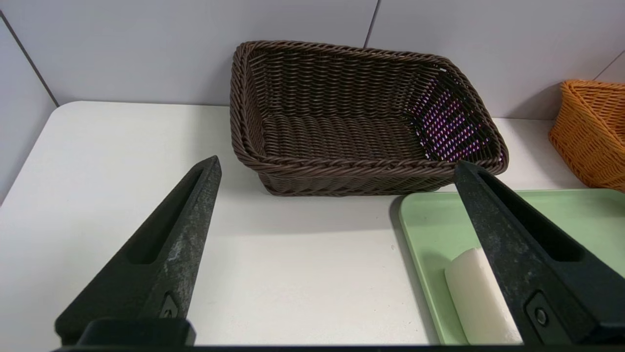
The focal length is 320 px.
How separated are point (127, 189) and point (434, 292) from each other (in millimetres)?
356

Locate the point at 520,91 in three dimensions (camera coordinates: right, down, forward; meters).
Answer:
(0.342, -0.142, 0.511)

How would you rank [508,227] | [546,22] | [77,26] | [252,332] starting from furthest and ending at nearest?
[546,22]
[77,26]
[252,332]
[508,227]

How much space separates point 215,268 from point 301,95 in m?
0.25

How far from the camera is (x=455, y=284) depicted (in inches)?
12.73

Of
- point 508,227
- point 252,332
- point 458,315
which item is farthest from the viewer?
point 458,315

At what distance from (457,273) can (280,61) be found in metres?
0.32

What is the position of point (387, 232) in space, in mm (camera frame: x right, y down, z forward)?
(89, 64, 372)

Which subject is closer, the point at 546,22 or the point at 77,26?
the point at 77,26

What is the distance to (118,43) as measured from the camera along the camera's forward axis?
367 mm

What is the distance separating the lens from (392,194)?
1.336 feet

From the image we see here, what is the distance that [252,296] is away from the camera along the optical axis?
304 mm

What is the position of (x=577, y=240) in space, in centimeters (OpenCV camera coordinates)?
(34.8, 8.2, 40.8)

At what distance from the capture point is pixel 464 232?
0.39 m

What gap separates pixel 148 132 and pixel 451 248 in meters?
0.41

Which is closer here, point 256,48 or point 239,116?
point 239,116

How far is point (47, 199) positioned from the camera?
12.98 inches

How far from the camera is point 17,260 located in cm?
29.0

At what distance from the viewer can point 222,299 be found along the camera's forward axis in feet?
0.97

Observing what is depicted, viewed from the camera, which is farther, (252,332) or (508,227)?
(252,332)

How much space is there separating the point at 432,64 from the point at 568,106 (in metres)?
0.24

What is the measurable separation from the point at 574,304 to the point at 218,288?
28.9 cm

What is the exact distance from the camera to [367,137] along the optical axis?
44.8cm
